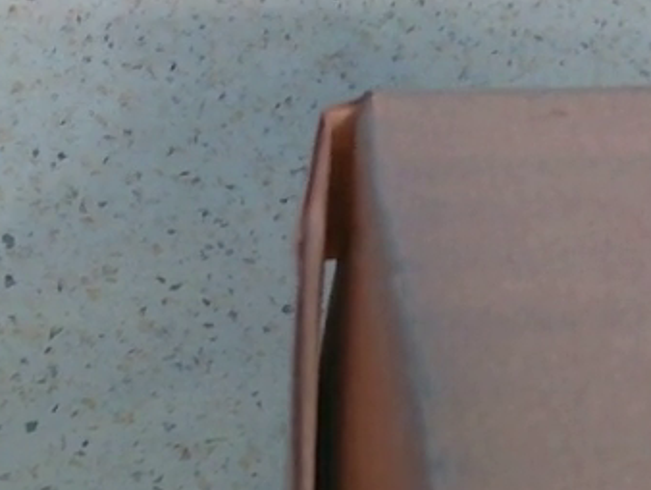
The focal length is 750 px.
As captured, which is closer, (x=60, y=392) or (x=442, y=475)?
(x=442, y=475)

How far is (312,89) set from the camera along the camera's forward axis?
242 mm

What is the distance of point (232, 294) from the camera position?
210 mm

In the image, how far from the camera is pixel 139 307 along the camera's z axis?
8.04 inches

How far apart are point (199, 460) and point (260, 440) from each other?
0.66 inches

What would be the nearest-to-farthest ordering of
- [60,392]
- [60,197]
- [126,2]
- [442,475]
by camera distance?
[442,475], [60,392], [60,197], [126,2]

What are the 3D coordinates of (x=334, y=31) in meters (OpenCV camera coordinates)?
(0.003, -0.071, 0.252)

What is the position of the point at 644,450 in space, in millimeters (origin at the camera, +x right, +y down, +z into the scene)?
(18, 12, 43)

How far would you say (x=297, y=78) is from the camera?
0.242 metres

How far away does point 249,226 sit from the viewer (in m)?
0.219

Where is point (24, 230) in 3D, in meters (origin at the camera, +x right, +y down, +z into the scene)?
(-0.084, -0.004, 0.207)

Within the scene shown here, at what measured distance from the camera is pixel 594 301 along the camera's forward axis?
0.157 ft

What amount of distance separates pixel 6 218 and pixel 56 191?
0.016 meters

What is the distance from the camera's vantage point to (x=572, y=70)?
0.864 ft

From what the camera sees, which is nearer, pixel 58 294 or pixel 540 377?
pixel 540 377

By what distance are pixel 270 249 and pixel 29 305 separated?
0.223ft

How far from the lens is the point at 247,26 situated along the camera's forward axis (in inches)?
9.72

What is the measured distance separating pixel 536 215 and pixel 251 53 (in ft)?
0.672

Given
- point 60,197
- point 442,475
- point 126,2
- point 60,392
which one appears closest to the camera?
point 442,475

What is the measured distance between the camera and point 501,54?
26.1 cm

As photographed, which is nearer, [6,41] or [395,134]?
[395,134]

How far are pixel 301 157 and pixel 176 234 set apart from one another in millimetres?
46
